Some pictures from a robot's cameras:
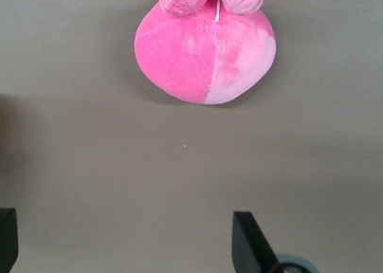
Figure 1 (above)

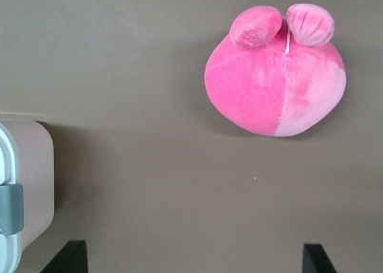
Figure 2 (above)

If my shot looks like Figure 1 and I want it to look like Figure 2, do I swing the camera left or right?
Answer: Left
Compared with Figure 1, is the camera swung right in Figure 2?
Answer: No
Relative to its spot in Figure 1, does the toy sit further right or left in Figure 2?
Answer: Right
